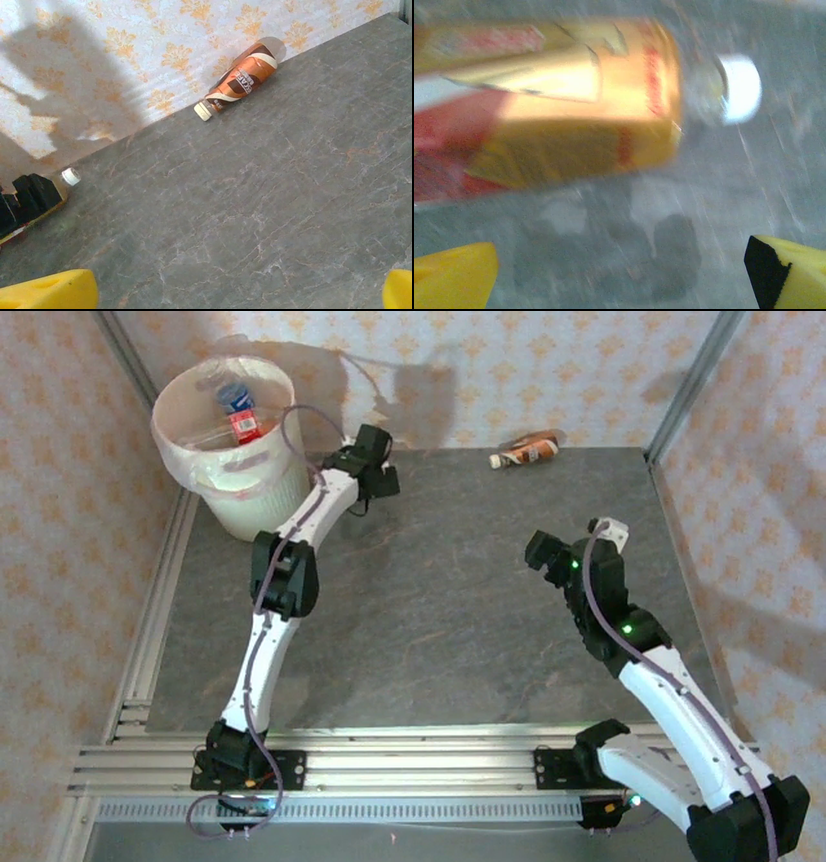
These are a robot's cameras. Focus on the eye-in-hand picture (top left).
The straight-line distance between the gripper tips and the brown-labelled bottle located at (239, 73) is 18 inches.
